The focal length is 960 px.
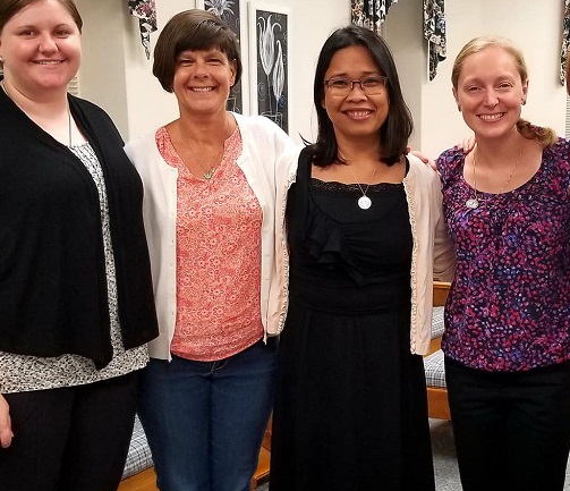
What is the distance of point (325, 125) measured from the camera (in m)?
2.13

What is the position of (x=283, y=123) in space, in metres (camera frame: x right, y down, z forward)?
(0.00, -0.66, 5.31)

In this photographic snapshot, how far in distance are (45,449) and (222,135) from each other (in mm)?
774

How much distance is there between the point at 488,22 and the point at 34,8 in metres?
6.34

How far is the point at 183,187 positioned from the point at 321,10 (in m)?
3.76

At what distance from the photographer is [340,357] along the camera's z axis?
206 cm

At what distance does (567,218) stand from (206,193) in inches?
30.2

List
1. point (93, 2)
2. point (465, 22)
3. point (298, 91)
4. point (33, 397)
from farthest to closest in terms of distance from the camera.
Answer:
point (465, 22) → point (298, 91) → point (93, 2) → point (33, 397)

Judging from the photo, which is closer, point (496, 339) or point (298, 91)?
point (496, 339)

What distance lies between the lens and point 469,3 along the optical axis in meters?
7.46

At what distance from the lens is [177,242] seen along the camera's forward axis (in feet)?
6.80

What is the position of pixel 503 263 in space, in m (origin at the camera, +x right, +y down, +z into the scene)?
(0.46, 0.04, 2.00)

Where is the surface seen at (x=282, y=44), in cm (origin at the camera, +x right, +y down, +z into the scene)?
(-1, -107, 525)

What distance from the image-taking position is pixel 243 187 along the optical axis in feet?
6.96

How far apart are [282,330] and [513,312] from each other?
509mm

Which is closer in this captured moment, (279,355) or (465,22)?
(279,355)

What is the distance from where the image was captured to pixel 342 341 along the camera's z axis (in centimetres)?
206

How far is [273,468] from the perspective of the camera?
219 cm

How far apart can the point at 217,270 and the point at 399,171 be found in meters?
0.45

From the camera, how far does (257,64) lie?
5059 millimetres

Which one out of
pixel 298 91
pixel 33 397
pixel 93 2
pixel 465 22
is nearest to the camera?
pixel 33 397

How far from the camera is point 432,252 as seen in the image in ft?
7.02

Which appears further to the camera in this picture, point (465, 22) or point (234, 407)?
point (465, 22)
